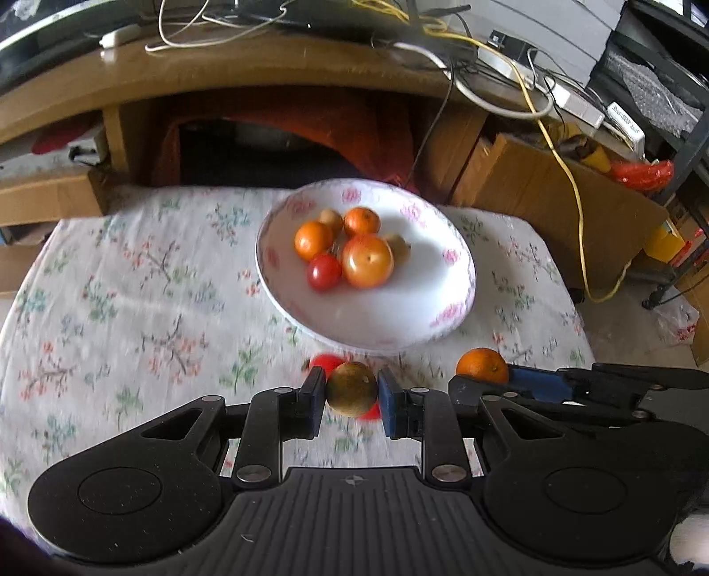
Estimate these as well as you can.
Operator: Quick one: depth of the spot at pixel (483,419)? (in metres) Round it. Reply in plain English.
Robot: In this image, the depth of the spot at pixel (483,419) is roughly 0.09m.
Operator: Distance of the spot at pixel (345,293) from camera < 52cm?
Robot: Yep.
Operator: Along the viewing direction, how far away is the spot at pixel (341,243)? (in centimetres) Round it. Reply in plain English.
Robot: The camera is separated from the spot at pixel (341,243) by 29cm.
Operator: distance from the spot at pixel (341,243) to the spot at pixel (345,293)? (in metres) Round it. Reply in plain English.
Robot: Straight-line distance, the spot at pixel (341,243) to the spot at pixel (345,293): 0.05m.
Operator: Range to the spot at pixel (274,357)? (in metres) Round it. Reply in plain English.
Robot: From the lens, the spot at pixel (274,357) is about 0.24m away.
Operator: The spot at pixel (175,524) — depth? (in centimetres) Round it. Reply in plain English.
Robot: Relative to the camera, the spot at pixel (175,524) sits at a depth of 4cm.
